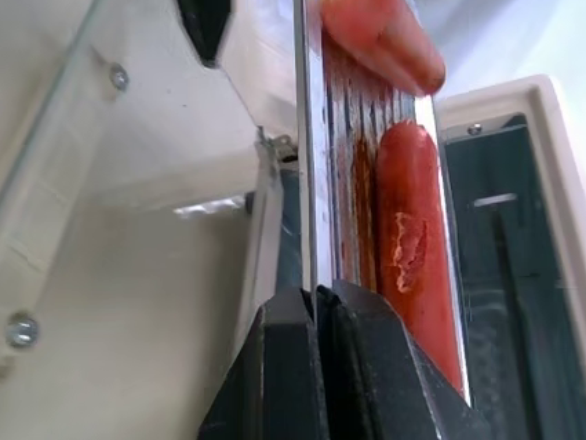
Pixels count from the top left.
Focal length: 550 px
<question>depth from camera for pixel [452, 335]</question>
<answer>13.1cm.</answer>
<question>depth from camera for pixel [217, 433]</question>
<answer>6.1cm.</answer>
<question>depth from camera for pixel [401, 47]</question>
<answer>15.2cm.</answer>
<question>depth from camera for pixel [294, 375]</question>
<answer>6.3cm.</answer>
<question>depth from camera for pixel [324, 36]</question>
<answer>12.8cm.</answer>
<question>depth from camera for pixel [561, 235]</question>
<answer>23.0cm.</answer>
